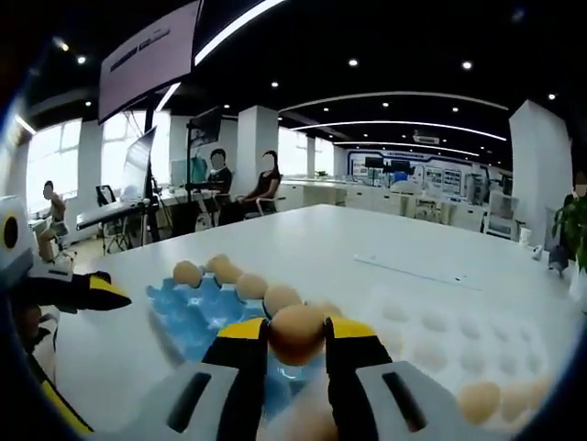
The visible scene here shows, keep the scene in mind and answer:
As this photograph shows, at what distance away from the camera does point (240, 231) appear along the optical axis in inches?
23.58

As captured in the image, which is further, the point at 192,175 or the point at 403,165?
the point at 403,165

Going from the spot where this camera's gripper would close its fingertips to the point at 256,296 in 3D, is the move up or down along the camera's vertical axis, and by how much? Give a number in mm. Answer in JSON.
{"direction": "down", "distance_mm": 22}

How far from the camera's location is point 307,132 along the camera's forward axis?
5829mm

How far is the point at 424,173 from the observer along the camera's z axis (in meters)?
5.33

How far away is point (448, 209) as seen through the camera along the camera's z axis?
2206 millimetres

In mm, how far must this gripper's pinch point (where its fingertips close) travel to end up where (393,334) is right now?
102

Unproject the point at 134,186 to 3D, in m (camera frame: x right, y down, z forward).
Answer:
(-0.576, -0.146, 0.497)

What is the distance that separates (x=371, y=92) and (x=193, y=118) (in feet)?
11.01

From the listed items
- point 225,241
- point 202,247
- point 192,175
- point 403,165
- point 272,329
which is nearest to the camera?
point 272,329

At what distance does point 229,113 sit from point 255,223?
195.15 inches

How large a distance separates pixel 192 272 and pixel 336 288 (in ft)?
0.72

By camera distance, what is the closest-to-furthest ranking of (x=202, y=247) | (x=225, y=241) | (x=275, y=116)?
1. (x=202, y=247)
2. (x=225, y=241)
3. (x=275, y=116)

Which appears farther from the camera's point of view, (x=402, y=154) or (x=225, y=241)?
(x=402, y=154)

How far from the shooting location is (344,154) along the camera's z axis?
6.25 m

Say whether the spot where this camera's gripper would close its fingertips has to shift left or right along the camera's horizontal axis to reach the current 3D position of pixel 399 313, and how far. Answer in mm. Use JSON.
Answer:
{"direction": "right", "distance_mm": 106}

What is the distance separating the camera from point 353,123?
497.5cm

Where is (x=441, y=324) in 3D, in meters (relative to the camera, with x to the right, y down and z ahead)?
(0.162, 0.108, 0.150)

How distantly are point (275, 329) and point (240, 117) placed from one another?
507.2cm

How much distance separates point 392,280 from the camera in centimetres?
31.5

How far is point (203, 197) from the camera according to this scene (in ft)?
6.38

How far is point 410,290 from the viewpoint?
0.28 m

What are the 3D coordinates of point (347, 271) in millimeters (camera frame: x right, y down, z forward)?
(97, 83, 356)

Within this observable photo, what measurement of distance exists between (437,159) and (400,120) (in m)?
2.30

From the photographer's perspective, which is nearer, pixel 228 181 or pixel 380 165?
pixel 228 181

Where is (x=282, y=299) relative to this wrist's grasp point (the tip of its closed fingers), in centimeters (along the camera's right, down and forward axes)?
(-2.6, 2.0, 6.6)

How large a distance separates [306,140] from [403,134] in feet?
11.00
